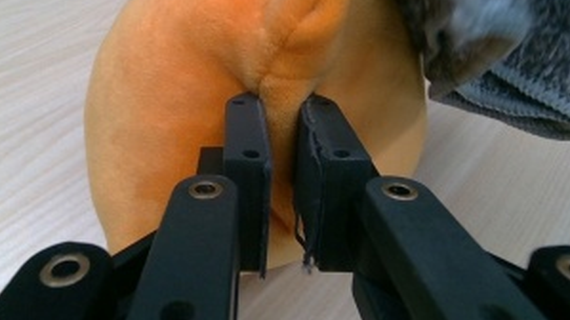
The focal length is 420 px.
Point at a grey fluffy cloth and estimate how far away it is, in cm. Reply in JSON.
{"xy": [513, 4], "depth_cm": 9.8}
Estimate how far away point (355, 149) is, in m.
0.08
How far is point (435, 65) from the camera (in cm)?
13.2
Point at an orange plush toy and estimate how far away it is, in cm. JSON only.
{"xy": [264, 16], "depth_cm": 9.6}
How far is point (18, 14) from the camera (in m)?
0.30
